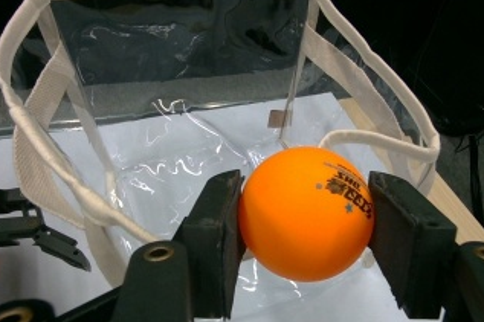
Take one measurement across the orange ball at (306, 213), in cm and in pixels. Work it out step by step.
Real size ≈ 3.8 cm
Endpoints: (306, 147), (306, 281)
Size in pixels = 281 − 147 = 134 px
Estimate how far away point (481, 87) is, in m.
1.39
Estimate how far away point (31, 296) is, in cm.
29.1
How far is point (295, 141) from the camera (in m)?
0.46
